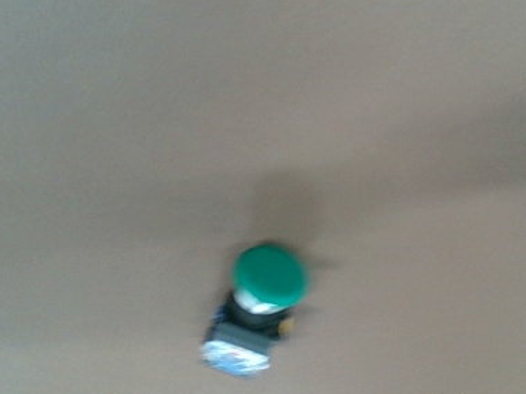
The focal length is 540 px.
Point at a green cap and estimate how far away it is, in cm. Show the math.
Location: (270, 272)
Edges: (238, 257), (304, 291)
Size in pixels = sqrt((304 - 238)**2 + (291 - 257)**2) = 74 px
Actual size ~ 3.8 cm
Distance = focal length * actual size / size in pixels = 540 * 3.8 / 74 = 27.7 cm
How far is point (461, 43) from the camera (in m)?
0.216
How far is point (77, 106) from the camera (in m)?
0.250
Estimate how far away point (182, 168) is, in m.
0.264
